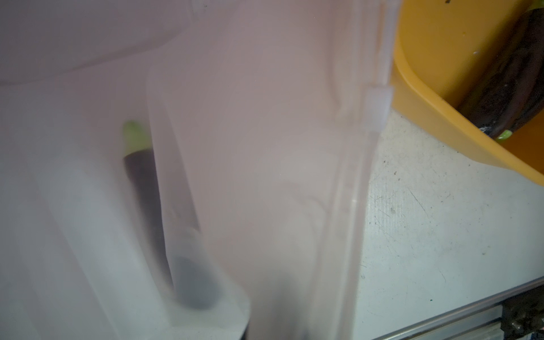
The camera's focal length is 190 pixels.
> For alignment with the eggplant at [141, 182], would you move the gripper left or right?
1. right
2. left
2. left
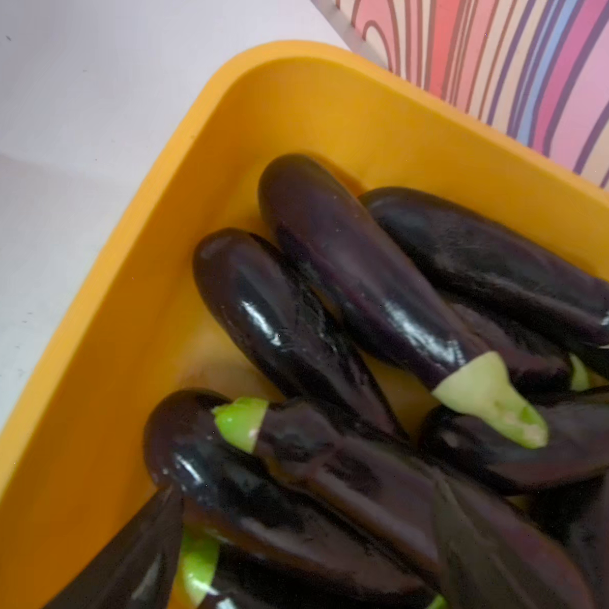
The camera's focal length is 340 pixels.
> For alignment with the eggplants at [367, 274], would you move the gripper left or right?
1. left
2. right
2. right
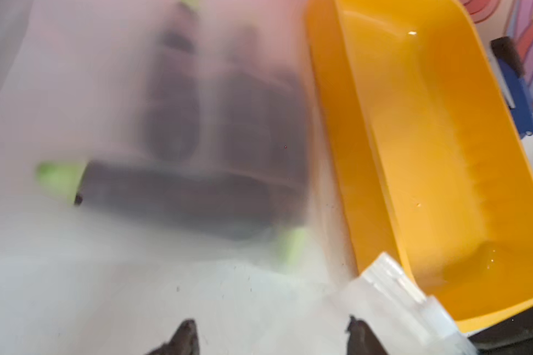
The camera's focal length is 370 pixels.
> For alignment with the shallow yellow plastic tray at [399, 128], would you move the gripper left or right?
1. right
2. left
1. right
